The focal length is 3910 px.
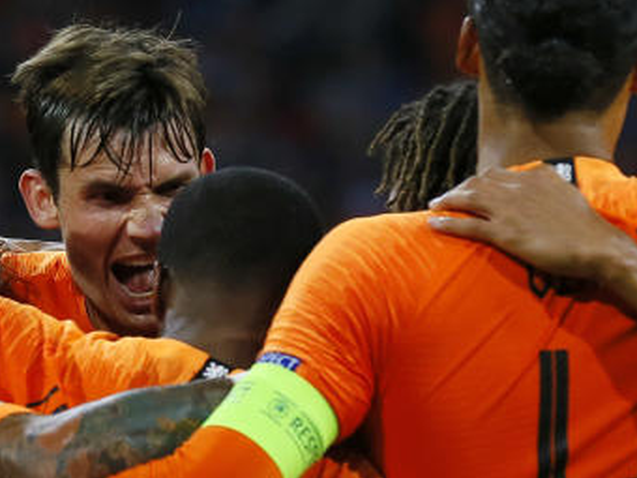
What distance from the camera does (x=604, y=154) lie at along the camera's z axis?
646 centimetres

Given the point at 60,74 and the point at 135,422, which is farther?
the point at 60,74

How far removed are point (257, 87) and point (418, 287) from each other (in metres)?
26.1

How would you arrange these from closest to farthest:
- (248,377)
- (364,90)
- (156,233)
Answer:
(248,377) < (156,233) < (364,90)

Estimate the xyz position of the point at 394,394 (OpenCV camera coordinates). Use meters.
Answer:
(0.12, 0.25, 6.26)

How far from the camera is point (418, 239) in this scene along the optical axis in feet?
20.6

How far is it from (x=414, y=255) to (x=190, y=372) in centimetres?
47

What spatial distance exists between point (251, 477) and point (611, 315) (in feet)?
2.39

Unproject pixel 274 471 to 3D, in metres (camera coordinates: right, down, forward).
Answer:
(-0.07, 0.35, 5.87)

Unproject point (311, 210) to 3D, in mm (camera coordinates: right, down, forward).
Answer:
(-11, -49, 6775)

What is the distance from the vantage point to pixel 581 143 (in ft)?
21.1

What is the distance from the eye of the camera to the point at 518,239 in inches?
240

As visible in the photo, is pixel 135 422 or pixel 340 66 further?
pixel 340 66

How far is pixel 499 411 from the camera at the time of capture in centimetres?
617

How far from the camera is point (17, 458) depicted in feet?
20.3

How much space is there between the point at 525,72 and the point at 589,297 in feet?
1.25

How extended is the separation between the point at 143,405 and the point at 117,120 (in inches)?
107

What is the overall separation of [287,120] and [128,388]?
25371 mm

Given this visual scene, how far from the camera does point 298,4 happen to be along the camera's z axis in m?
33.6

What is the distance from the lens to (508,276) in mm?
6235

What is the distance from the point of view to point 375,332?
615 centimetres

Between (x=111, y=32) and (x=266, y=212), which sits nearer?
(x=266, y=212)

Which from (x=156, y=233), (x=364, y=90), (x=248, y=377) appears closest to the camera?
(x=248, y=377)
